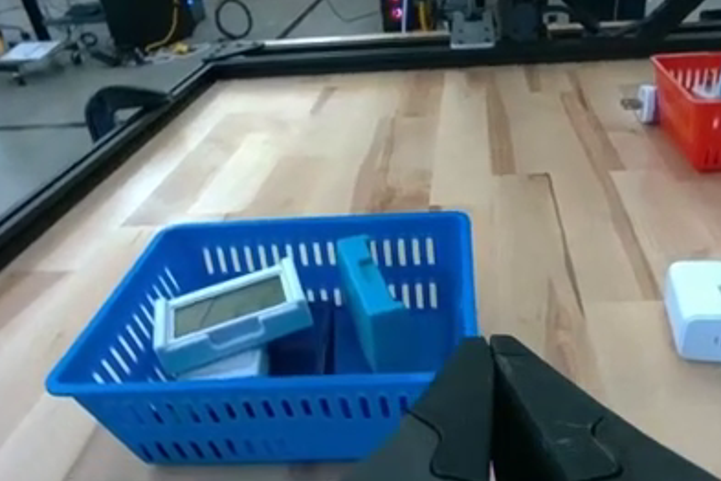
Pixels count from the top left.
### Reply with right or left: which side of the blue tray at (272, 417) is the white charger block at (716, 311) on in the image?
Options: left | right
right

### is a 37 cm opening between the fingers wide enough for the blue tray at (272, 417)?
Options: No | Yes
Yes

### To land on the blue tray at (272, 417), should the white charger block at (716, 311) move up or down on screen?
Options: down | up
down

